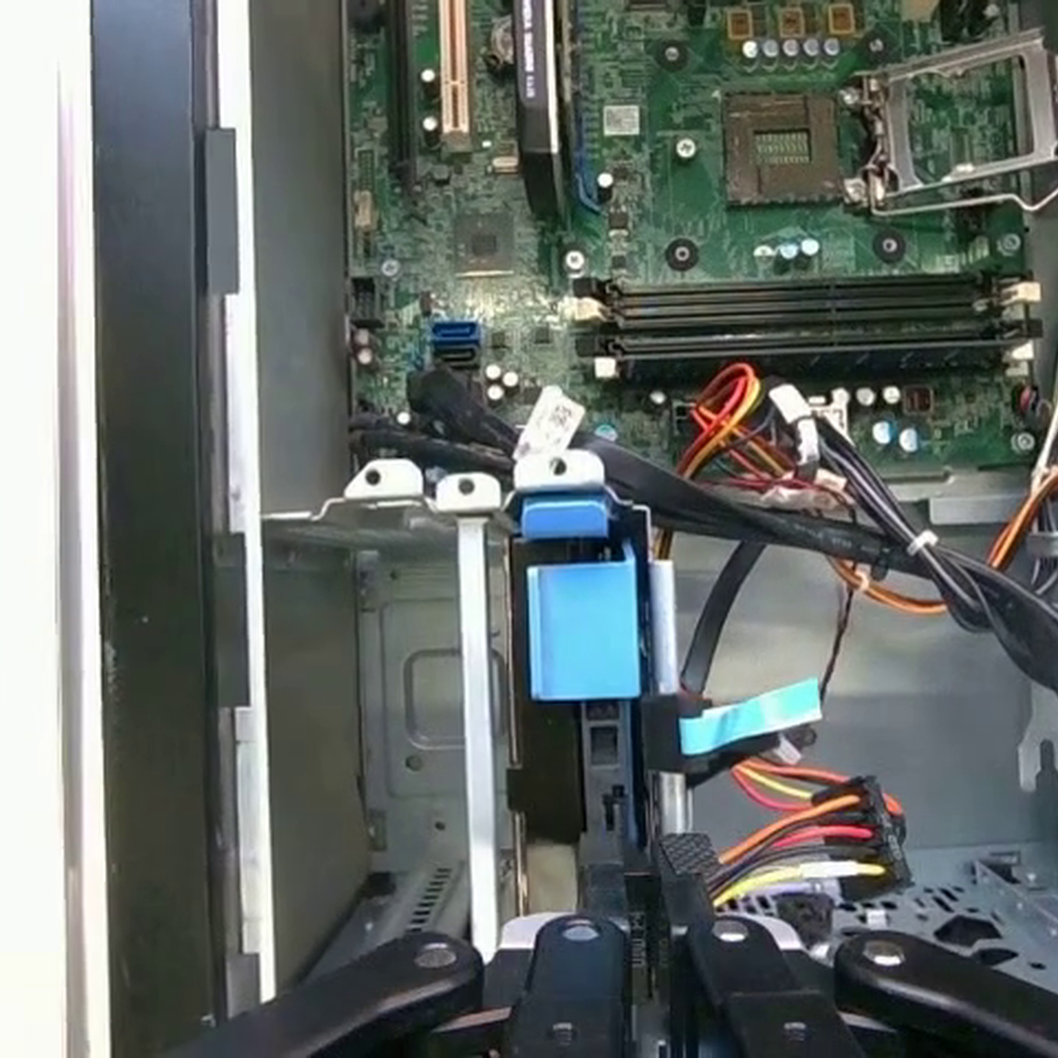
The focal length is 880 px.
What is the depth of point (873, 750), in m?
0.323
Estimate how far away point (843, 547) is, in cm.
26.1
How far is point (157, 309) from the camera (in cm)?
15.5
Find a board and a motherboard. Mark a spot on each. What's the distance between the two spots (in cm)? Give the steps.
Board: at (459, 247), depth: about 31.4 cm
Motherboard: at (605, 208), depth: about 31.5 cm
Gap in the image plane: about 5.4 cm
Depth gap = 31.5 - 31.4 = 0.1 cm
Distance = sqrt(gap in the image plane^2 + depth gap^2) = sqrt(5.4^2 + 0.1^2) = 5.4 cm
